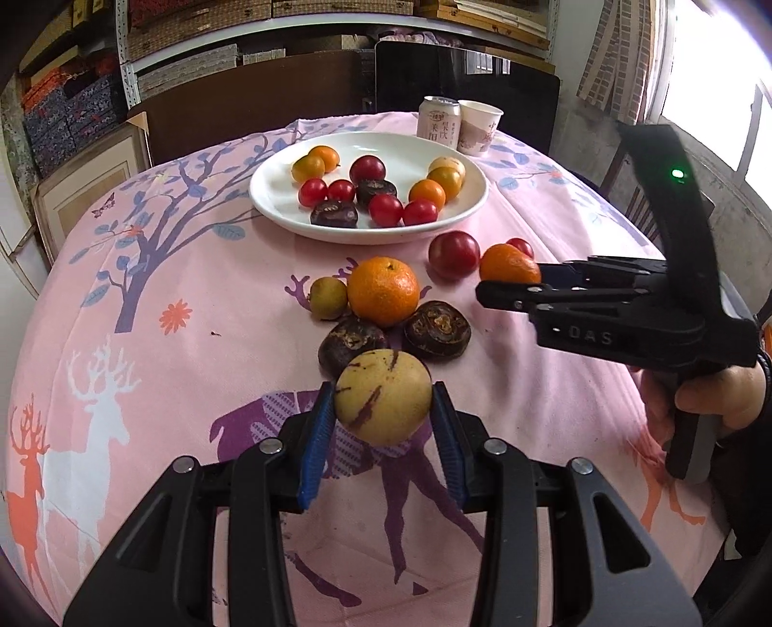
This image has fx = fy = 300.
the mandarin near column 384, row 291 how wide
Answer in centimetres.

About 5 centimetres, judging by the image.

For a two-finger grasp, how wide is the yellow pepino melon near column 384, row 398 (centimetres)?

I'd say 4 centimetres.

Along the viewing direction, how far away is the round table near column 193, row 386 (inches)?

Approximately 7 inches.

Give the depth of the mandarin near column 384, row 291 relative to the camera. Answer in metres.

Estimated at 0.18 metres.

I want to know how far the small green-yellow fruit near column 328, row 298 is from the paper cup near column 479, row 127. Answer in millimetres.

Approximately 372 millimetres.

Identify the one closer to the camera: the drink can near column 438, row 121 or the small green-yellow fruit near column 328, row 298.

It looks like the small green-yellow fruit is nearer.

